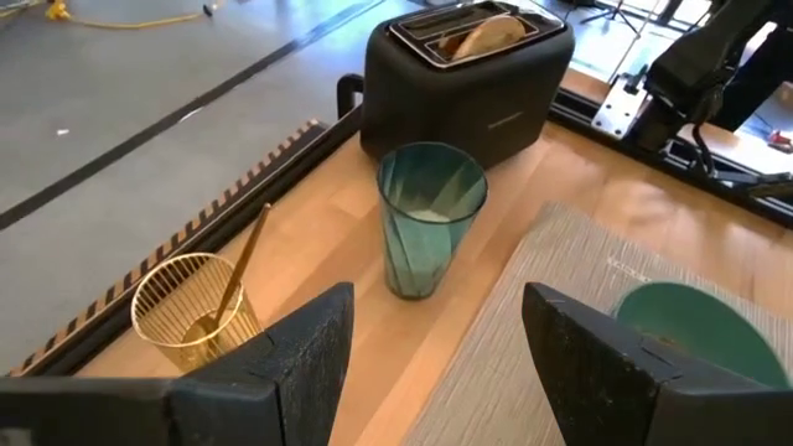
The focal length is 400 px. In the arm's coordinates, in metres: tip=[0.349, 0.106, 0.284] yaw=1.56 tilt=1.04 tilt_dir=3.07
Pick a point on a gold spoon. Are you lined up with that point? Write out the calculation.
Gold spoon: at (242, 268)
Spot straight below the gripper: below the picture
Gap right in the picture ≈ -0.114 m
Gap up in the picture ≈ 0.114 m
Picture right, in the arm's axes = (cos(yaw), sin(yaw)) = (cos(1.56), sin(1.56)) = (0.011, 1.000)
Picture up, in the arm's axes = (-sin(yaw), cos(yaw)) = (-1.000, 0.011)
Move = gap right × picture right + gap up × picture up = -0.114 × (0.011, 1.000) + 0.114 × (-1.000, 0.011) = (-0.115, -0.113) m
Goal = tip + move = (0.349, 0.106) + (-0.115, -0.113) = (0.234, -0.007) m
Length of the move = √((-0.115)² + (-0.113)²) = 0.161 m
Lined up (within 0.02 m)? 0.161 ≥ 0.02, so no
